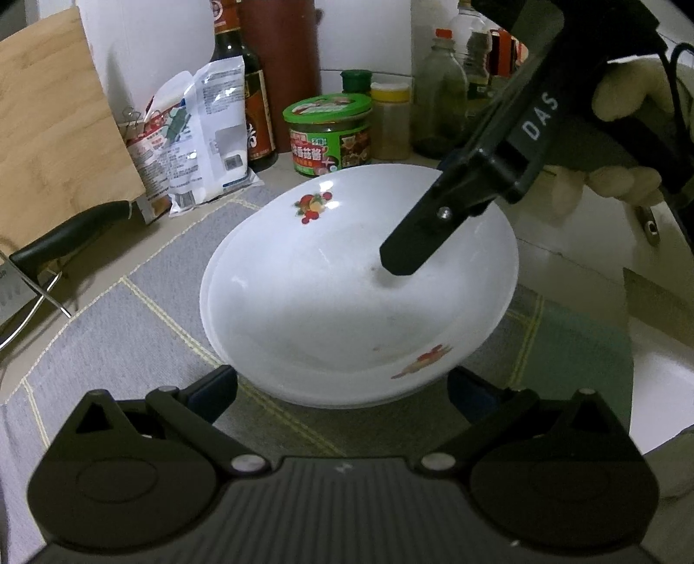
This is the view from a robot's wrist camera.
(1) Measure how far the grey mat at pixel 130,330 and the surface at 264,474 are from each other. (Unit: cm)
Solution: 21.6 cm
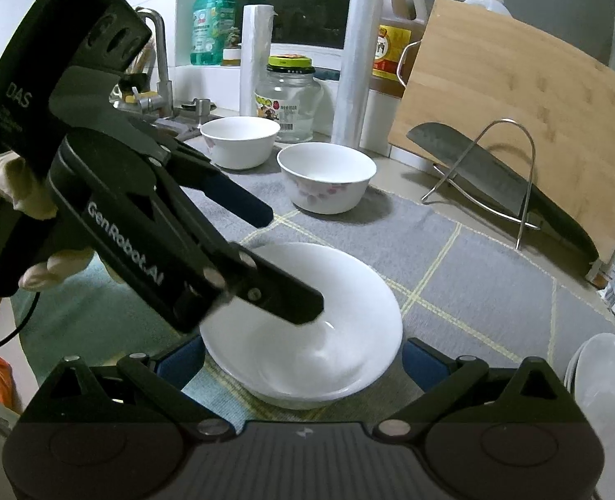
(2) Measure how far the cleaver at pixel 472,165 and the surface at 330,330 are from each other. (Unit: cm)
Solution: 28.6 cm
